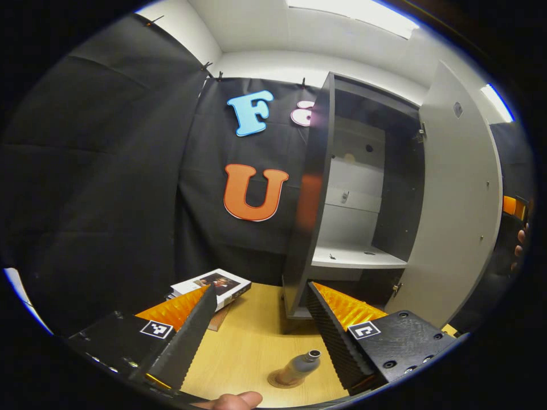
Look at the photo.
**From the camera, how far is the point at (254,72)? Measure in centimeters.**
approximately 87.0 cm

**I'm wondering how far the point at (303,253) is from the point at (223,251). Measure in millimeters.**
approximately 513 mm

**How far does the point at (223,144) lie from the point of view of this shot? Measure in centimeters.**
approximately 85.4 cm

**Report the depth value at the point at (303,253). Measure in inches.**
approximately 17.3 in

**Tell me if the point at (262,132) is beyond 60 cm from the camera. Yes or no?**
yes

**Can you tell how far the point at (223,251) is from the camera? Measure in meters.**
approximately 0.827 m

